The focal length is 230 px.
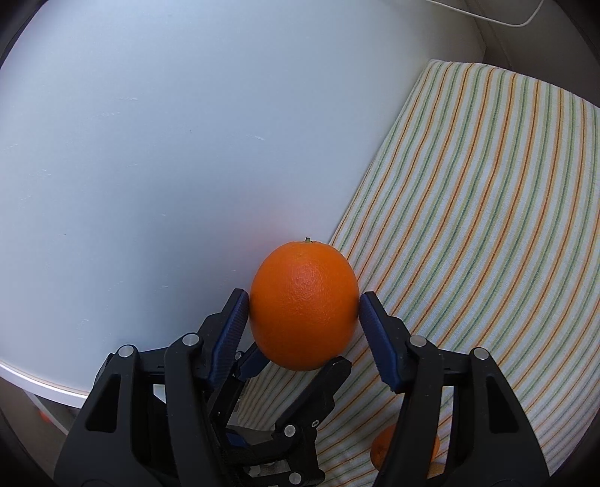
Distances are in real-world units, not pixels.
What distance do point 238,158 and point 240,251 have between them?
0.049 meters

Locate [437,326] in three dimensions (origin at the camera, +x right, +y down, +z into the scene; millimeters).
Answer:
(70, 46, 97)

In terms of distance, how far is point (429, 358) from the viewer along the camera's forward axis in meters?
0.062

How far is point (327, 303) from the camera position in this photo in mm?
100

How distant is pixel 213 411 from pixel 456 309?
0.157 metres

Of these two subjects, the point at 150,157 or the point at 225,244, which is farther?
the point at 225,244

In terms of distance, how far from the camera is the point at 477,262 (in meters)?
0.089

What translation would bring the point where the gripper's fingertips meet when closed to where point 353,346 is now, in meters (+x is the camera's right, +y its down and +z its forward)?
(0.032, 0.034, 0.004)

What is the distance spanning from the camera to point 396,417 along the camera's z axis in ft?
0.310

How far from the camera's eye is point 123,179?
2.86 inches

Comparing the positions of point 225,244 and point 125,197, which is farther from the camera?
point 225,244

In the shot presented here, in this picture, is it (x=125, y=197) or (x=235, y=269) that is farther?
(x=235, y=269)

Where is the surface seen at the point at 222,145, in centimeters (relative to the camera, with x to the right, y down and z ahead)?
(-3.4, -3.9, 8.9)

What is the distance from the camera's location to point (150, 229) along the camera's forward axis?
0.089 meters

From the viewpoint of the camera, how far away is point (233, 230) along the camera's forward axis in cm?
11.1

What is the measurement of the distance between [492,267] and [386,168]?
0.091m

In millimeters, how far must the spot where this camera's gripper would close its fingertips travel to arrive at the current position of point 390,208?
76

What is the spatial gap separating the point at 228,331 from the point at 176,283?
47 millimetres

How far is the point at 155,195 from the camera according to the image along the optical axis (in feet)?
0.275

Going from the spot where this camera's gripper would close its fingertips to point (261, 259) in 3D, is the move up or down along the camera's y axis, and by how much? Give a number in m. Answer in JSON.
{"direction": "up", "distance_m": 0.024}

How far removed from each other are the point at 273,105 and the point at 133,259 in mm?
97

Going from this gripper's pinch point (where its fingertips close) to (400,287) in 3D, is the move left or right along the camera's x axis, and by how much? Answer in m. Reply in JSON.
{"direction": "right", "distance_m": 0.055}

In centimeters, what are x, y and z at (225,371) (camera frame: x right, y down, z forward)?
(-2.8, 4.9, 7.0)

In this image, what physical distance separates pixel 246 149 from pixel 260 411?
0.240m

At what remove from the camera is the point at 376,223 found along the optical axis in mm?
141
